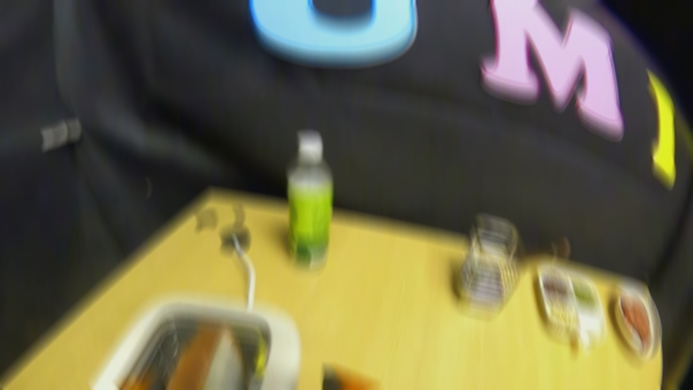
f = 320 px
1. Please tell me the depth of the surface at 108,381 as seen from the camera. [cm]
11.2
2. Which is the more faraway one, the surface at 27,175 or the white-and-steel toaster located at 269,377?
surface at 27,175
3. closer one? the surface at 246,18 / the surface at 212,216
surface at 246,18
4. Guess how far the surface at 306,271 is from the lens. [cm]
45.5
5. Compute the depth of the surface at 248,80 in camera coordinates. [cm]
54.8
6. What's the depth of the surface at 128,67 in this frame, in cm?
53.3
